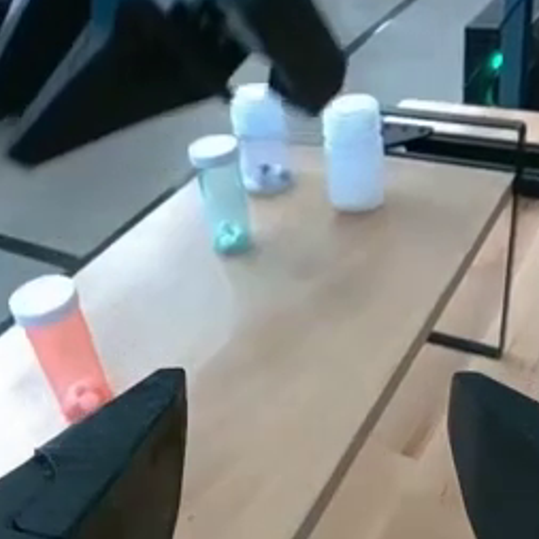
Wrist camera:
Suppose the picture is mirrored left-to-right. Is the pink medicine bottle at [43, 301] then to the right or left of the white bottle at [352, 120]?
right
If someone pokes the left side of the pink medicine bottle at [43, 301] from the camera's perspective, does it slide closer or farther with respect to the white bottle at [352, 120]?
closer
